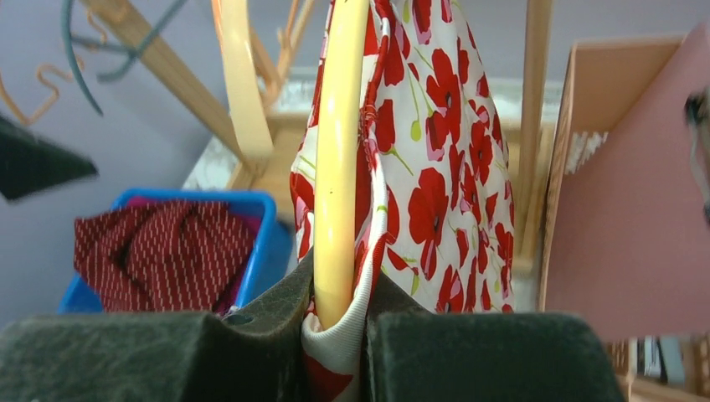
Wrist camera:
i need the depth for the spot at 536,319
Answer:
The spot at 536,319 sits about 3.4 centimetres away.
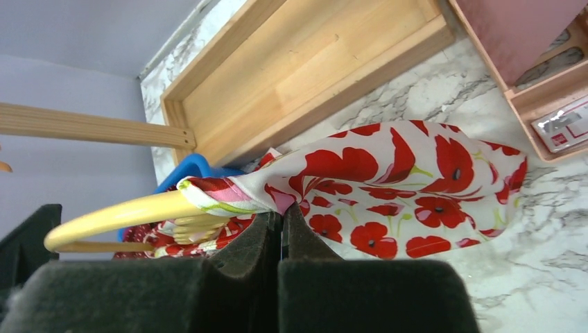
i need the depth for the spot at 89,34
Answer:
The spot at 89,34 sits about 70.4 centimetres away.
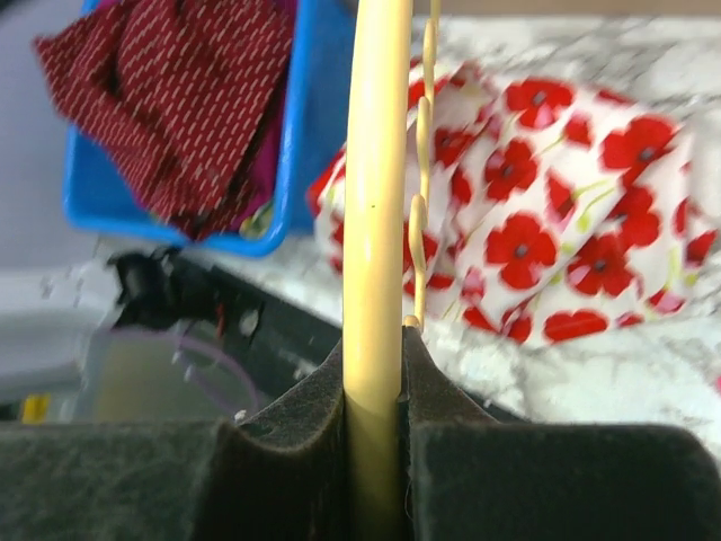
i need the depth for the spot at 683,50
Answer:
The spot at 683,50 sits about 38.3 centimetres away.
